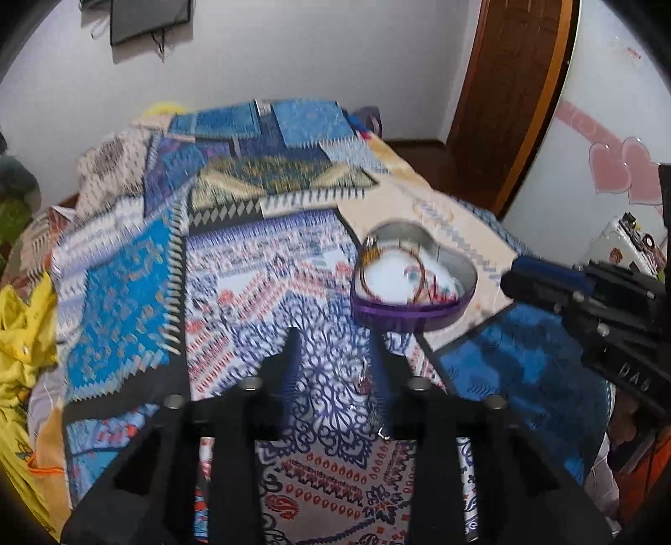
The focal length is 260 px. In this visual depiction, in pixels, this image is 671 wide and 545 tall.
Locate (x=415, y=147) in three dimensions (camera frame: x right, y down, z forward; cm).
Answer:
(66.8, -103.3, 192.2)

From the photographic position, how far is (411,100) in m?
1.538

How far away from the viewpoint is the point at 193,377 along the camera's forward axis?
5.59 inches

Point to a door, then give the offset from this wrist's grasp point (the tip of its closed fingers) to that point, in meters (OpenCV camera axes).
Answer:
[508,97], offset (1.185, -1.227, 1.038)

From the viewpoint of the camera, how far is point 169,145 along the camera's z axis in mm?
404

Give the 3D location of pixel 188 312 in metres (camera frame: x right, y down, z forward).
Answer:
(-0.117, 0.034, 0.178)

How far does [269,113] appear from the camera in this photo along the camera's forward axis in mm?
622

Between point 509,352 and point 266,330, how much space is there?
7.68 inches

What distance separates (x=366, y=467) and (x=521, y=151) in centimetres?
127.0

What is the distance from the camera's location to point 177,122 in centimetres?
51.2

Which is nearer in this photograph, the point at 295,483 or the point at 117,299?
the point at 295,483

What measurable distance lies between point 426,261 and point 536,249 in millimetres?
1176

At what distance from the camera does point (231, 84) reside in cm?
98.1

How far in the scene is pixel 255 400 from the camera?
72mm

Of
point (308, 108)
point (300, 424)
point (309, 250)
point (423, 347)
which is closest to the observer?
point (300, 424)

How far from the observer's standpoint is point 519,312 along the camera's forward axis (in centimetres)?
18.6

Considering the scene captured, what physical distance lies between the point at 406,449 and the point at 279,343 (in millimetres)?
116

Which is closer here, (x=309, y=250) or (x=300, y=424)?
(x=300, y=424)
